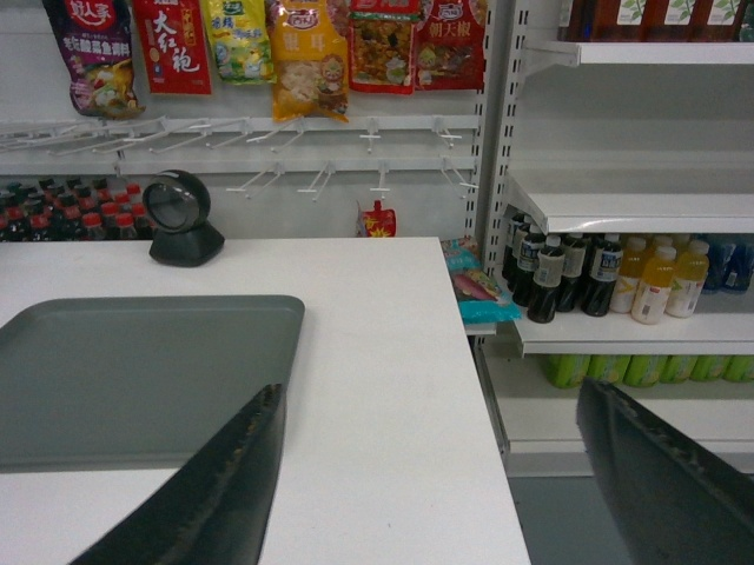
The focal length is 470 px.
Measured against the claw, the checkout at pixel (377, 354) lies left.
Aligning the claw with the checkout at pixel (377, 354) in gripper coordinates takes 0.023 metres left and 0.254 metres down.
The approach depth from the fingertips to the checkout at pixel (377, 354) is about 0.342 metres.
